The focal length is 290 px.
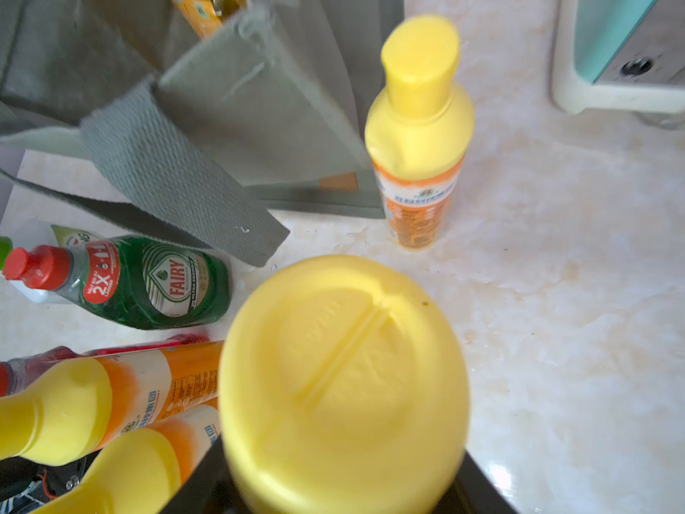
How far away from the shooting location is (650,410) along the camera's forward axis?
262mm

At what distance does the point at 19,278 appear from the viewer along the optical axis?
0.196 metres

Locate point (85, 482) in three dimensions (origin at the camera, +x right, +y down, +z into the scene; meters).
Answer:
(-0.121, 0.099, 0.135)

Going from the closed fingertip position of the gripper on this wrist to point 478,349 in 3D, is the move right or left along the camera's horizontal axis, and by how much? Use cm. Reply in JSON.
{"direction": "right", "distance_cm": 14.0}

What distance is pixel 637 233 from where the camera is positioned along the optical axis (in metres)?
0.284

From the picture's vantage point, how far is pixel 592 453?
0.875 ft

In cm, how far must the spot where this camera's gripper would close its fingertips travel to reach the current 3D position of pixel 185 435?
12.8

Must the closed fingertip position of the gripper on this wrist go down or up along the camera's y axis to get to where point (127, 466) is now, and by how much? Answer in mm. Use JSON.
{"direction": "down", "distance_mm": 50}

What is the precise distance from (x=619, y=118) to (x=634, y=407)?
0.263 meters

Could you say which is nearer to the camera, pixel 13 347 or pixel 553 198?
pixel 553 198

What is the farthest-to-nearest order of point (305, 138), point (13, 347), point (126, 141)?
point (13, 347)
point (305, 138)
point (126, 141)

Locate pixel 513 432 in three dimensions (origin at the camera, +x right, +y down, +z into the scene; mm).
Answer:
(162, 155, 283)

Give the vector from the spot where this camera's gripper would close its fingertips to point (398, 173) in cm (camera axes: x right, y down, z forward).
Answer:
(3.1, -8.9, 5.3)

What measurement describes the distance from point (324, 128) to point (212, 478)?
0.515ft

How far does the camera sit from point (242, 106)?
12.9 cm

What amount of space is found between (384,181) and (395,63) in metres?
0.067

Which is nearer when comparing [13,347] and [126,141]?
[126,141]

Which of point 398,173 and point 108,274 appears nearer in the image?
point 398,173

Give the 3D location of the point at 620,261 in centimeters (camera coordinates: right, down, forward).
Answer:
(26.7, 0.4, 28.4)

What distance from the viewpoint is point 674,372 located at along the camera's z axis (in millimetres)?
262

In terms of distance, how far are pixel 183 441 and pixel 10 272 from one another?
164 mm

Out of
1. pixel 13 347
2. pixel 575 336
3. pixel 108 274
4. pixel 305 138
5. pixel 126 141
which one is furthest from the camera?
pixel 13 347

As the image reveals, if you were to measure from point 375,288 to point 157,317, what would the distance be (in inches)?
11.35

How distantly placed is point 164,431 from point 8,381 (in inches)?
5.57

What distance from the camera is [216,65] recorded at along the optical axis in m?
0.103

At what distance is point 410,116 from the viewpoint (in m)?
0.125

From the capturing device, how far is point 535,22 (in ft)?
1.122
